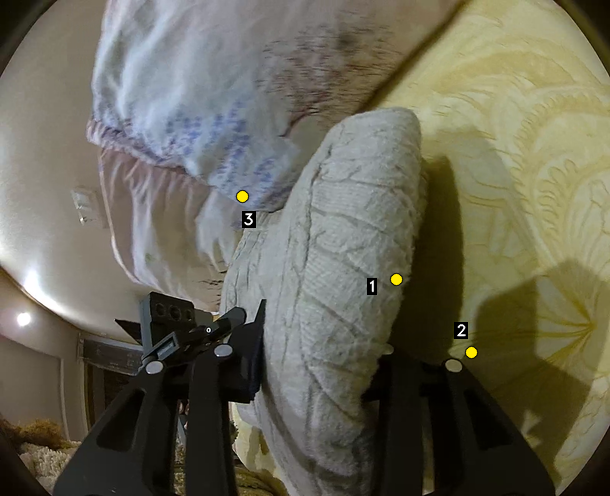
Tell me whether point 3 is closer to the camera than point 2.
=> No
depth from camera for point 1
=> Roughly 7.3 cm
